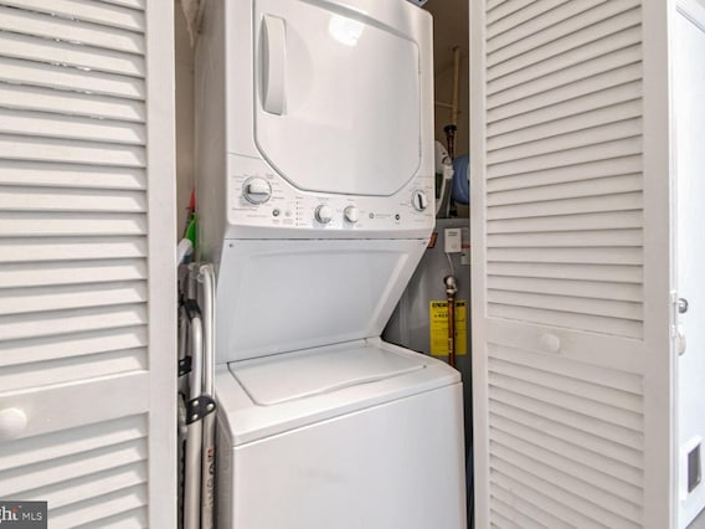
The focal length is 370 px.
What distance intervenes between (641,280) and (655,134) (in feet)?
1.16

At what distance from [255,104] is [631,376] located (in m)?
1.28

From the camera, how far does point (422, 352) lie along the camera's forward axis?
182cm

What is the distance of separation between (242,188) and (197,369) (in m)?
0.52

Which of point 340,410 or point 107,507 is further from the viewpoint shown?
point 340,410

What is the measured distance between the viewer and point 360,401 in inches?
45.7

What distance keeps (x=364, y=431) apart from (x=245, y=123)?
100 cm

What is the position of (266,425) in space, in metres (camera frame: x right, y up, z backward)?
(-0.23, -0.43, -1.00)

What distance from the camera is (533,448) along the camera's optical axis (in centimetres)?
118

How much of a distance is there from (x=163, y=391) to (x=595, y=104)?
1.29m

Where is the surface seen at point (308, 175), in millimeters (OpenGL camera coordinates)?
(-141, 286, -1208)

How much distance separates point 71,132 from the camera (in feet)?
2.34

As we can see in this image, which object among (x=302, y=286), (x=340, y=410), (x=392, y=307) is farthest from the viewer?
(x=392, y=307)

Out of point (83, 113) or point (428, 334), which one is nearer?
point (83, 113)

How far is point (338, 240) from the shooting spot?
1.34 meters

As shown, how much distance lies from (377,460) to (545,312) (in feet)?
2.29

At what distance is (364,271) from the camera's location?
152cm

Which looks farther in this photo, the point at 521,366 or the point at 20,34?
the point at 521,366

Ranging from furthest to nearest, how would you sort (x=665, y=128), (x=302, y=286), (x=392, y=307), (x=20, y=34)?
1. (x=392, y=307)
2. (x=302, y=286)
3. (x=665, y=128)
4. (x=20, y=34)

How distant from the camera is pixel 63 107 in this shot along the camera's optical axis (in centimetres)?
71

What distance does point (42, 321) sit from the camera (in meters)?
0.70

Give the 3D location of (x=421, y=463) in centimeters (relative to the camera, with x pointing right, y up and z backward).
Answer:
(24, -69, -128)

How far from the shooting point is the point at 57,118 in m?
0.71
